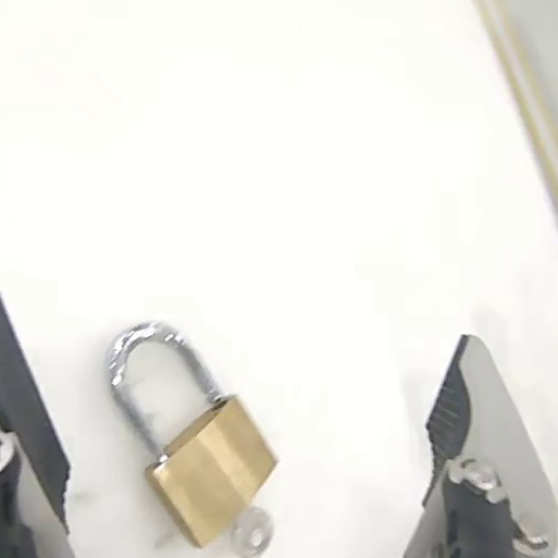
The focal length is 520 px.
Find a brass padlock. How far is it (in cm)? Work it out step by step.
Position in the image: (206, 476)
Endpoints: (126, 331), (240, 514)
Size in the image = sqrt((240 - 126)**2 + (514 - 331)**2) = 216 px
True size ~ 7.8 cm
Distance from the camera = focal length * true size / size in the image = 520 * 7.8 / 216 = 18.8 cm
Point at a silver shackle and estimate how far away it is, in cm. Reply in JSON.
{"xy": [148, 333], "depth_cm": 18.8}
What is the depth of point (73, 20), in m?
0.193
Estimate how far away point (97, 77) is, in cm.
19.6
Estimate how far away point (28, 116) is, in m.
0.175
